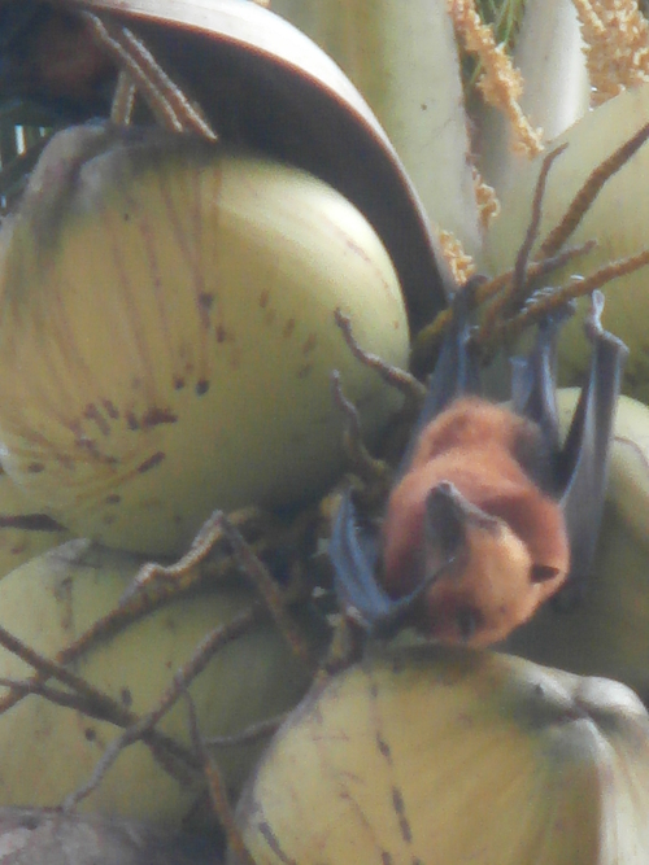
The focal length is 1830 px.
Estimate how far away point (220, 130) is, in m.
1.141
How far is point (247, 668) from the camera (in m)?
1.142
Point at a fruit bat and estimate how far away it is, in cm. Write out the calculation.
Pixel: (486, 497)
Endpoints: (390, 634), (602, 297)
Apparent size = √((602 - 390)² + (634 - 297)²) = 398 px
Real size ≈ 22.0 cm
Distance from the camera = focal length · real size / apparent size = 1830 · 22.0 / 398 = 101.2 cm
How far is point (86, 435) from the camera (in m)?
1.110
